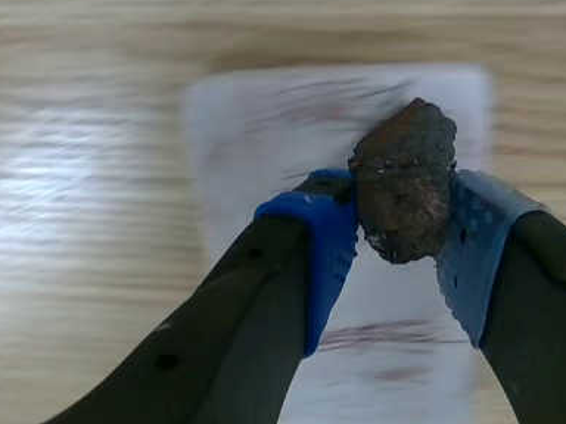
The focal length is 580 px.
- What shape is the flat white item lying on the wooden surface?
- a rectangle with rounded corners
- Of the two, pixel (x=75, y=414) and pixel (x=8, y=11), which one is farther back?
- Pixel (x=8, y=11).
- The plate near (x=274, y=119) nearer to the lens than pixel (x=401, y=348)? Answer yes or no.
- Yes.
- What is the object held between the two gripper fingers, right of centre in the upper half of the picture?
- a dark brown rock
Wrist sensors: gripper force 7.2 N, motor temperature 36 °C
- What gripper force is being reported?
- 7.2 N
- Need the closer of the mineral near (x=404, y=178) and pixel (x=15, y=200) to the camera.
- The mineral near (x=404, y=178).
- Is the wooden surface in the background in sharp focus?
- No, the wooden surface looks blurry.
